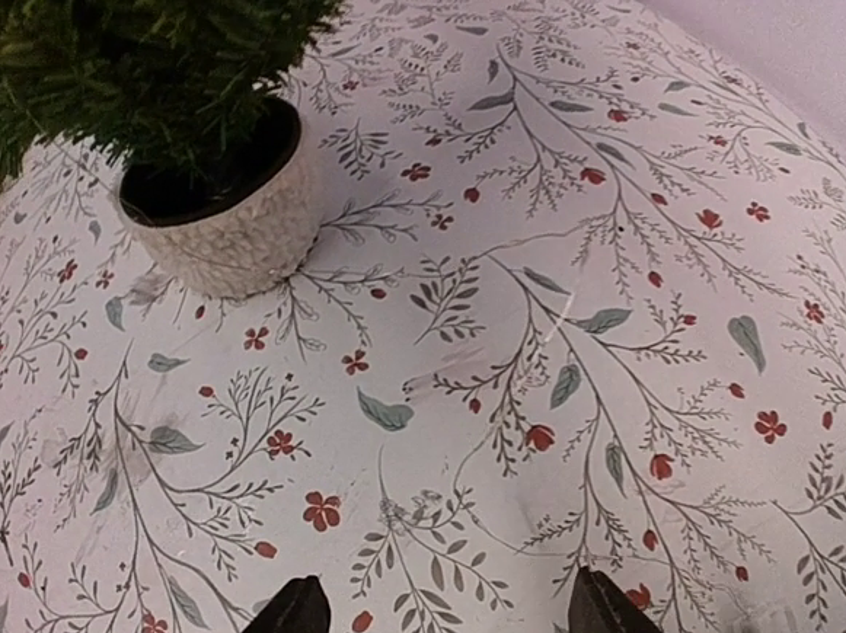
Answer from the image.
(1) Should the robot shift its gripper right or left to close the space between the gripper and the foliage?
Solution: Left
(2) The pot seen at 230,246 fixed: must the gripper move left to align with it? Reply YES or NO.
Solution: YES
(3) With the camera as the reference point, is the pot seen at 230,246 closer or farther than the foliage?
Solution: Farther
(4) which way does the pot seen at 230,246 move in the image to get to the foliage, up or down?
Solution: Up
